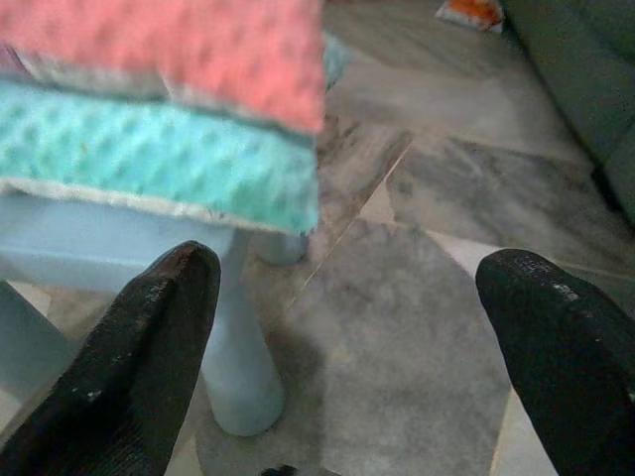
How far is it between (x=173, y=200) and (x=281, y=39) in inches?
4.90

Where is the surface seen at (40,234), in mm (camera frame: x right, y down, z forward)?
(-208, 0, 305)

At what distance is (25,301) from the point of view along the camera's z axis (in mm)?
439

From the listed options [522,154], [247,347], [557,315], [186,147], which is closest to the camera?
[557,315]

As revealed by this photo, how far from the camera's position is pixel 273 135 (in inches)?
10.18

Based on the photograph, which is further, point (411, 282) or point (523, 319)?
point (411, 282)

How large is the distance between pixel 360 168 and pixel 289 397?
1.675 feet

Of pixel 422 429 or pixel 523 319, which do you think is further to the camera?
pixel 422 429

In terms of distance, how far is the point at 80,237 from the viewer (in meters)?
0.30

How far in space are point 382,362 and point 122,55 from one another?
49.3 cm

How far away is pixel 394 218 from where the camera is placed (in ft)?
2.55

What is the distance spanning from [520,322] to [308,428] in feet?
1.59

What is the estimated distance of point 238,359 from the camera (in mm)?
398

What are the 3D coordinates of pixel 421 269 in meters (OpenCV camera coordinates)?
(0.180, 0.059, 0.696)

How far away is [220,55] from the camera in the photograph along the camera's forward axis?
22.9cm

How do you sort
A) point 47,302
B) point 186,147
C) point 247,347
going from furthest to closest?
point 47,302, point 247,347, point 186,147

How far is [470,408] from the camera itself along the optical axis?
1.760 ft

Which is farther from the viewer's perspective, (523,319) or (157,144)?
(157,144)

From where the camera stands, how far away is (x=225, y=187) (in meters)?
0.26

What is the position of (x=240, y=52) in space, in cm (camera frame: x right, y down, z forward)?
(-4.3, -10.3, 22.9)

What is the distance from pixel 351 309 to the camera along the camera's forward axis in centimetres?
63.6

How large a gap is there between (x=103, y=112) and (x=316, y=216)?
0.523 feet

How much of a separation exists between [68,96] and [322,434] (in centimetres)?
45.0
